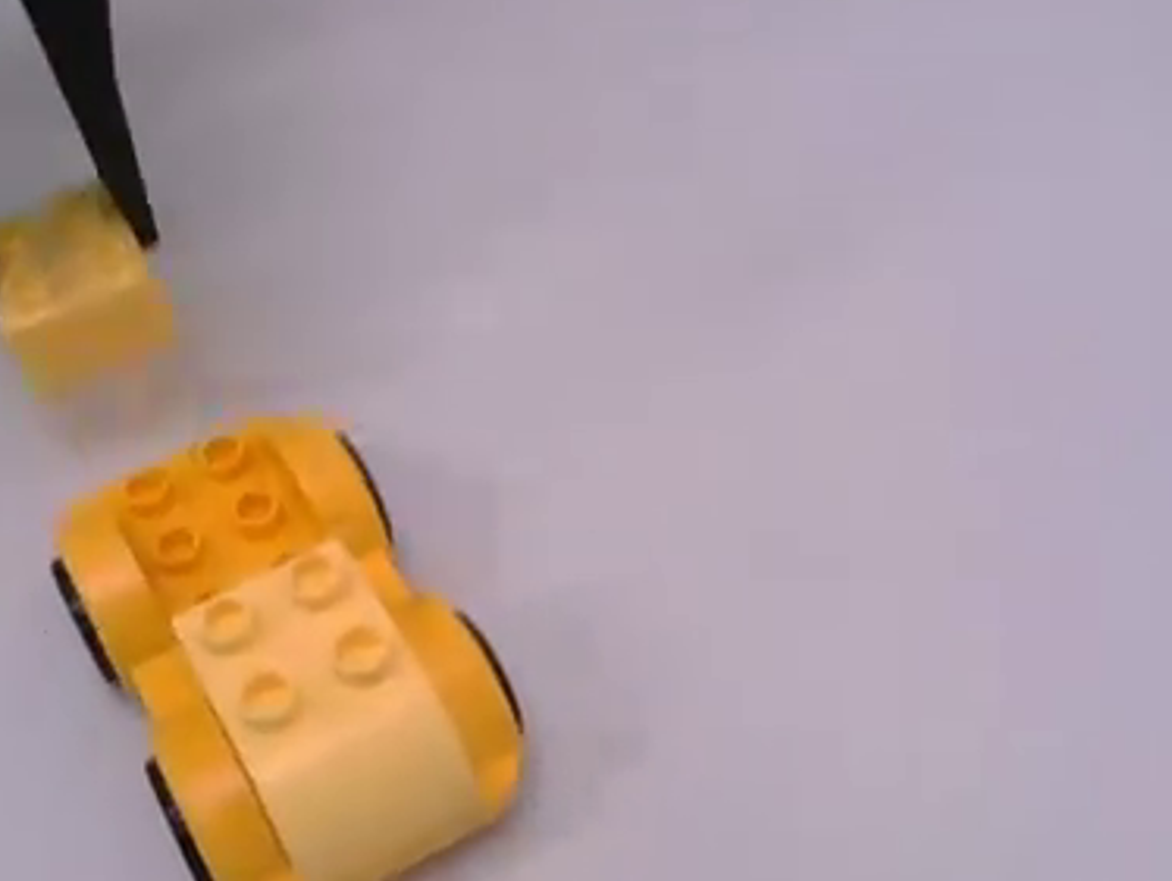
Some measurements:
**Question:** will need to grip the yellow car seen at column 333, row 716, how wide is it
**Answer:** Close to 5.1 centimeters.

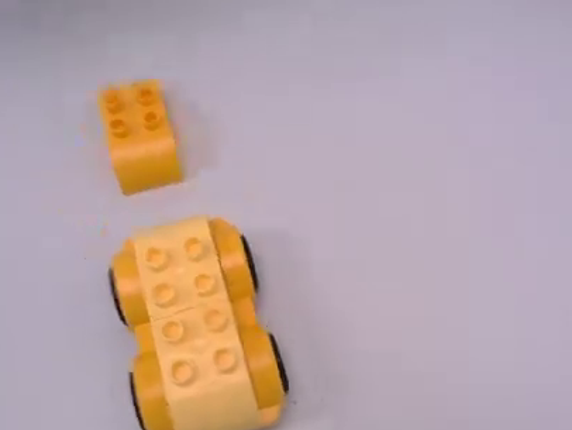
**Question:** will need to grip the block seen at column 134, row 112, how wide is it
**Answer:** Close to 3.1 centimeters.

